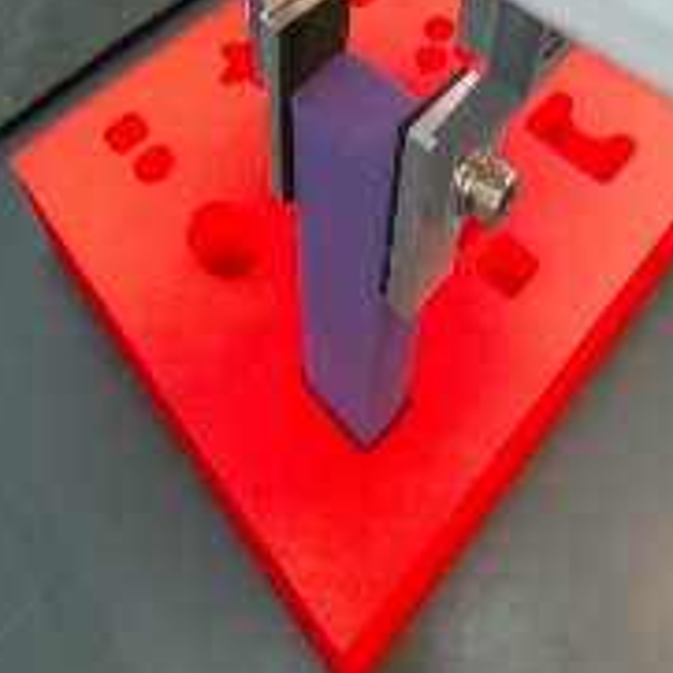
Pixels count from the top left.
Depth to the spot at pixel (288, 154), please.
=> 14.8cm
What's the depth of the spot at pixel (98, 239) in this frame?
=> 23.9cm
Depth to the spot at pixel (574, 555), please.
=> 22.1cm
